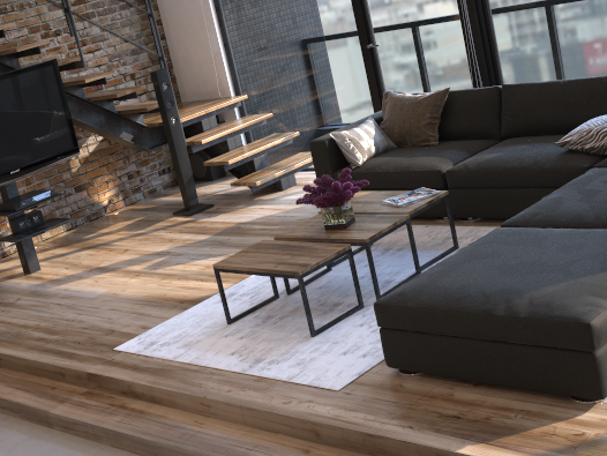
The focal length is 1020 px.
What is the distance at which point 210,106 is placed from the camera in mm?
8923

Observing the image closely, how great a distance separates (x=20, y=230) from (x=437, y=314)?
416 centimetres

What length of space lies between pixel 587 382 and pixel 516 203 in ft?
8.02

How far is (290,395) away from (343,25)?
4.42m

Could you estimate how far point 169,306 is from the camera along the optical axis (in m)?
6.14

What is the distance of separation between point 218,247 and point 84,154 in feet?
7.64

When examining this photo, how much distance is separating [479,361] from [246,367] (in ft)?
4.08

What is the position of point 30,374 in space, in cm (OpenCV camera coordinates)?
(-157, 85, 579)

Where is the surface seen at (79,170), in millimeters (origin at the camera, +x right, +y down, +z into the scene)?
(-1982, -510, 8901)

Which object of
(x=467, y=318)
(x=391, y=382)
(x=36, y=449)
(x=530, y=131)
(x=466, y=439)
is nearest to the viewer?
(x=466, y=439)

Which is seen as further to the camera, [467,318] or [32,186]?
[32,186]

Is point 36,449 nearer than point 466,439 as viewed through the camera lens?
No

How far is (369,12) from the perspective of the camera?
8.07 meters

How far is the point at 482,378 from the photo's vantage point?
165 inches

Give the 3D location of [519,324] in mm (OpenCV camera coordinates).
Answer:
(811, 366, 3984)

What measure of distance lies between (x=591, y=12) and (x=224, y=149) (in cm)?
332

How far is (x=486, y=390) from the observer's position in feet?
13.8

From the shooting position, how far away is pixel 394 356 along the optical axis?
14.7 ft

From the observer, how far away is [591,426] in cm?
378

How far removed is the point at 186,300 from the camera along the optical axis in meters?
6.18

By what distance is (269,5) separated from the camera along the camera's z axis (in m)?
8.70

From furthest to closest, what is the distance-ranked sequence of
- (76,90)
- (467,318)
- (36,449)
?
(76,90)
(36,449)
(467,318)

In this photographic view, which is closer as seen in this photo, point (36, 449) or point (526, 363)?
point (526, 363)
